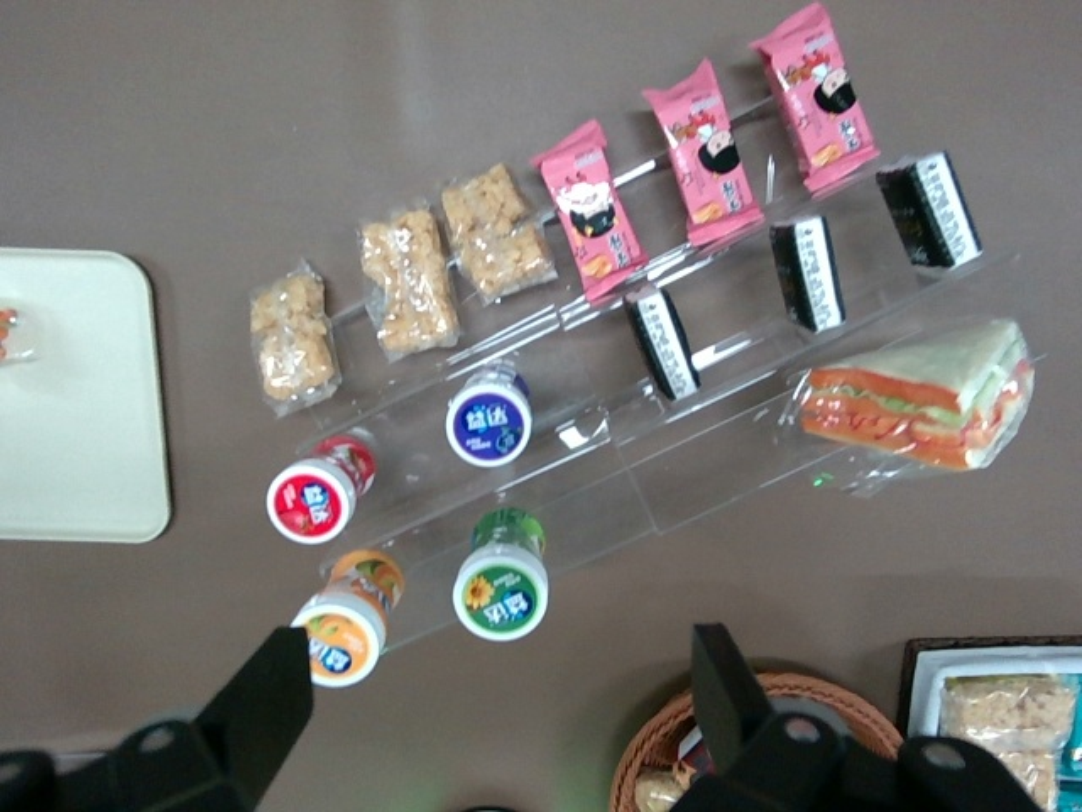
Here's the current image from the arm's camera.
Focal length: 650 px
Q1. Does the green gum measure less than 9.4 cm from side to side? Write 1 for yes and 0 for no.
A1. 1

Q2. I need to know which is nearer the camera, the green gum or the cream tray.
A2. green gum

